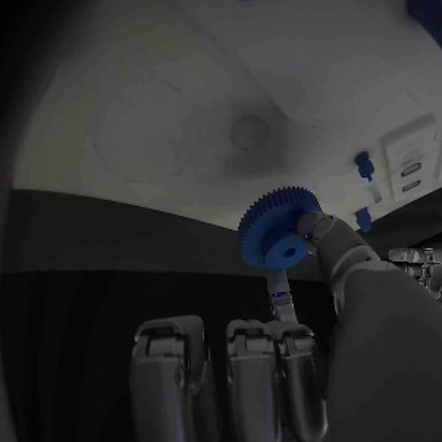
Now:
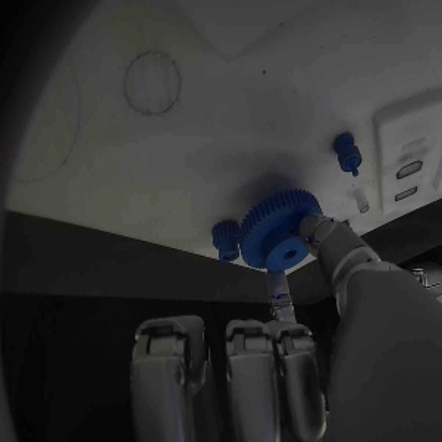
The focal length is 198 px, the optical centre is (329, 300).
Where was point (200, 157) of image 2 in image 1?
[268, 173]
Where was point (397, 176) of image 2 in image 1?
[402, 175]
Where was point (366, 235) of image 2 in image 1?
[380, 220]
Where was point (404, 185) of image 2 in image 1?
[408, 180]
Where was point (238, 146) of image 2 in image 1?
[293, 165]
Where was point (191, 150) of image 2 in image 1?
[264, 169]
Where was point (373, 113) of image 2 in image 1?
[381, 138]
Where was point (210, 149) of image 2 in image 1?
[276, 167]
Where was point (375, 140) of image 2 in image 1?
[383, 153]
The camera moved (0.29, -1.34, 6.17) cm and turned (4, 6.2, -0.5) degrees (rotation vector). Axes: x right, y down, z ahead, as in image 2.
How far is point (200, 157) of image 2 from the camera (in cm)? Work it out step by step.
In image 1: (268, 173)
Lens distortion: too large to triangulate
Depth by eye ≈ 7.8 cm
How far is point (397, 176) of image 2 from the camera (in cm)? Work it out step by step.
In image 1: (402, 175)
Lens distortion: too large to triangulate
Depth by eye ≈ 14.9 cm
